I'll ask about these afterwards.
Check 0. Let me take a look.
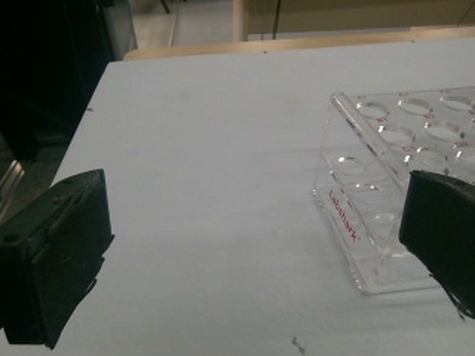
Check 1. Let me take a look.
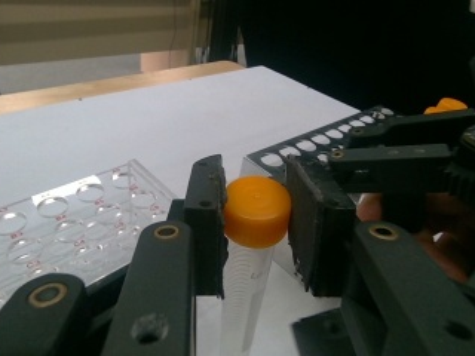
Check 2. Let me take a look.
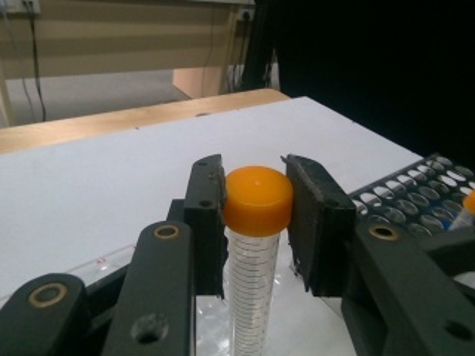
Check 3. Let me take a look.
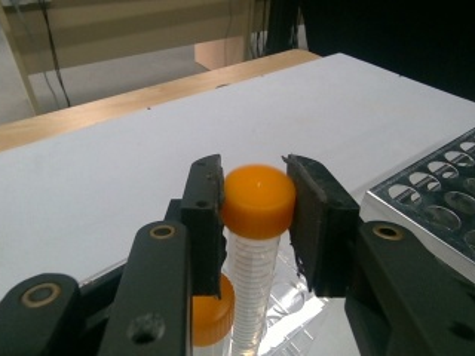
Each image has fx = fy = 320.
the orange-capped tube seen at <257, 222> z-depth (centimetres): 9.1
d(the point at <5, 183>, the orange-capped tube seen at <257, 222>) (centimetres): 30.8
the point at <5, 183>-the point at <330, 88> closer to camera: point at <5, 183>
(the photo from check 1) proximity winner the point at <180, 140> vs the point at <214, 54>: point at <180, 140>
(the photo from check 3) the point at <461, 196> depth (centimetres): 20.6
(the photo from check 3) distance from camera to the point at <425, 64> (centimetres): 108.8
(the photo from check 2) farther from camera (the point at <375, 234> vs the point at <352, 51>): point at <352, 51>
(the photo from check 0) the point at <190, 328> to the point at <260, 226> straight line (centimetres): 7.4
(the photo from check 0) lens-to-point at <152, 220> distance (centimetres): 20.3
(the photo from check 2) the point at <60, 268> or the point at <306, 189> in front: point at <306, 189>
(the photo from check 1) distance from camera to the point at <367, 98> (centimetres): 117.4
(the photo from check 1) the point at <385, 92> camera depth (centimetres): 111.5
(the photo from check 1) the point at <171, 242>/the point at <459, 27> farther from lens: point at <459, 27>
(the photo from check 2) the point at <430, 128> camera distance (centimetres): 109.1
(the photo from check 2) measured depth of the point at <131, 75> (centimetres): 242.0
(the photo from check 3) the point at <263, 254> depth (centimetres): 9.9
